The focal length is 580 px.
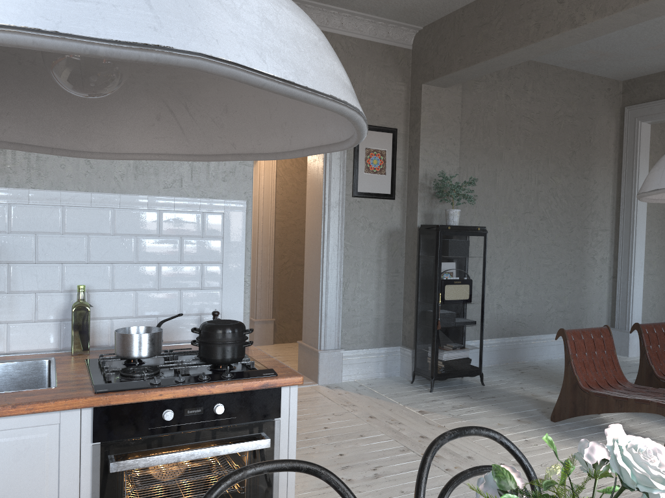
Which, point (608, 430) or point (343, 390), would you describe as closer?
point (608, 430)

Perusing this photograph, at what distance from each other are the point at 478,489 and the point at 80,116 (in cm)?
74

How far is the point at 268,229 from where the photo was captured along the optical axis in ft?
22.3

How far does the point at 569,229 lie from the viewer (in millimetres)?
6632

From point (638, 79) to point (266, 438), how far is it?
21.4 ft

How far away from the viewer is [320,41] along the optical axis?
0.32m

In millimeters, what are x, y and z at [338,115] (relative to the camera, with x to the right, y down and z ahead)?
(-15, -101, 433)

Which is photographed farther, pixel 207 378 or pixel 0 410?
pixel 207 378

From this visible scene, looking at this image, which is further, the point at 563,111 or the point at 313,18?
the point at 563,111

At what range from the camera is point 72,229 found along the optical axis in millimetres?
2379

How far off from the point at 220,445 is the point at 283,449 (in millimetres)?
244

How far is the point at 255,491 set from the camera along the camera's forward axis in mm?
2054

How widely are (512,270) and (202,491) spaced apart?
4853 mm

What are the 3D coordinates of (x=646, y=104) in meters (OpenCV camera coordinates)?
(3.33, -1.67, 6.63)

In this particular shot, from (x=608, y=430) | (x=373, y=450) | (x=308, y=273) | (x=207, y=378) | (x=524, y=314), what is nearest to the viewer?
(x=608, y=430)

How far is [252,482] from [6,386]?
101 centimetres

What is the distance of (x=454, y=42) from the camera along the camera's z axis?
16.2 ft

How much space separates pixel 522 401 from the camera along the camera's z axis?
4.84 meters

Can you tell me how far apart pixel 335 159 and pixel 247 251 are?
2.53 metres

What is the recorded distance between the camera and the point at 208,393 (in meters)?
1.94

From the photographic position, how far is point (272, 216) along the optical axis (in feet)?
22.3

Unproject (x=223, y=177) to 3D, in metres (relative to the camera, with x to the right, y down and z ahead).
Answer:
(-0.63, -0.34, 2.71)

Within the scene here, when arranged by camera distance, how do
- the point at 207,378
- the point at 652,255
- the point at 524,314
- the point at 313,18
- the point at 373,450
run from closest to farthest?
the point at 207,378 < the point at 373,450 < the point at 313,18 < the point at 524,314 < the point at 652,255
